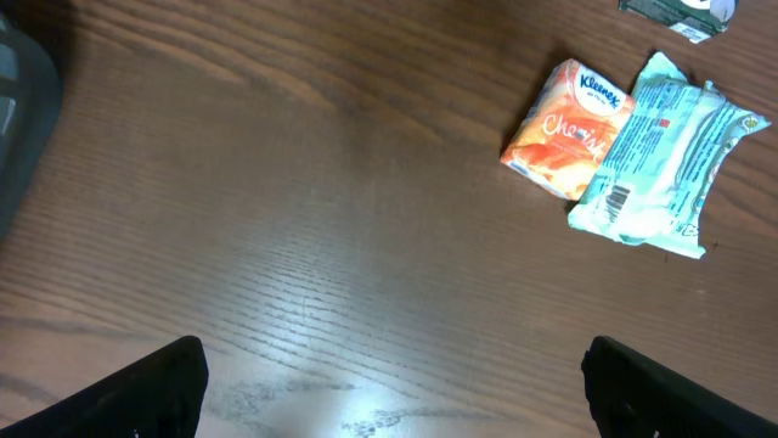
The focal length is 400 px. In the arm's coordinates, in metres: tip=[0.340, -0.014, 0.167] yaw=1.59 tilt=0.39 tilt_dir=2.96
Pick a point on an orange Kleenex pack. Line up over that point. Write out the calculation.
Orange Kleenex pack: at (557, 150)
Spot straight below the gripper: (368, 251)
Offset right in the image ≈ 0.115 m
Offset up in the image ≈ 0.067 m
Image right, in the arm's axes = (cos(yaw), sin(yaw)) = (cos(1.59), sin(1.59)) = (-0.019, 1.000)
Image up, in the arm's axes = (-sin(yaw), cos(yaw)) = (-1.000, -0.019)
Move = offset right × image right + offset up × image up = 0.115 × (-0.019, 1.000) + 0.067 × (-1.000, -0.019) = (-0.069, 0.114) m
Goal = tip + move = (0.340, -0.014) + (-0.069, 0.114) = (0.271, 0.100) m
Length of the move = √((-0.069)² + 0.114²) = 0.133 m
Lined up to begin with (within 0.02 m)? 0.133 ≥ 0.02, so no
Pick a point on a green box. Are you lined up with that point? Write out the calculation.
Green box: at (698, 18)
Spot straight below the gripper: (368, 251)
Offset right in the image ≈ 0.208 m
Offset up in the image ≈ 0.151 m
Image right, in the arm's axes = (cos(yaw), sin(yaw)) = (cos(1.59), sin(1.59)) = (-0.019, 1.000)
Image up, in the arm's axes = (-sin(yaw), cos(yaw)) = (-1.000, -0.019)
Move = offset right × image right + offset up × image up = 0.208 × (-0.019, 1.000) + 0.151 × (-1.000, -0.019) = (-0.155, 0.205) m
Goal = tip + move = (0.340, -0.014) + (-0.155, 0.205) = (0.185, 0.191) m
Length of the move = √((-0.155)² + 0.205²) = 0.257 m
Lined up (within 0.02 m)? 0.257 ≥ 0.02, so no
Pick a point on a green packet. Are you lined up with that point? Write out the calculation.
Green packet: at (638, 207)
Spot straight below the gripper: (368, 251)
Offset right in the image ≈ 0.170 m
Offset up in the image ≈ 0.032 m
Image right, in the arm's axes = (cos(yaw), sin(yaw)) = (cos(1.59), sin(1.59)) = (-0.019, 1.000)
Image up, in the arm's axes = (-sin(yaw), cos(yaw)) = (-1.000, -0.019)
Move = offset right × image right + offset up × image up = 0.170 × (-0.019, 1.000) + 0.032 × (-1.000, -0.019) = (-0.035, 0.169) m
Goal = tip + move = (0.340, -0.014) + (-0.035, 0.169) = (0.305, 0.155) m
Length of the move = √((-0.035)² + 0.169²) = 0.173 m
Lined up (within 0.02 m)? 0.173 ≥ 0.02, so no
